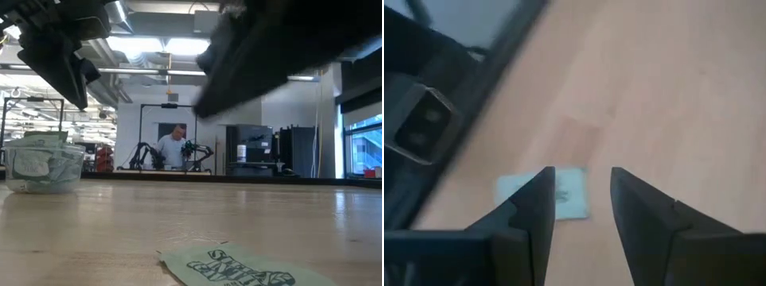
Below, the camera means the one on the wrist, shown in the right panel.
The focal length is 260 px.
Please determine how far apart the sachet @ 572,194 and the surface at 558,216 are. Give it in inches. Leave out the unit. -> 0.7
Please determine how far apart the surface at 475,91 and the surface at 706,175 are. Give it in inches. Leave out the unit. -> 7.1
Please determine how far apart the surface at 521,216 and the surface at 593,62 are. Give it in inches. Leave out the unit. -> 6.9
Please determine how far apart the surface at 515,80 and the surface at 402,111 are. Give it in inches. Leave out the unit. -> 3.7
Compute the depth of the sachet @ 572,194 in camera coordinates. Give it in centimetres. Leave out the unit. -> 17.2
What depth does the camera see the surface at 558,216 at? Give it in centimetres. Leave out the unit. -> 16.7
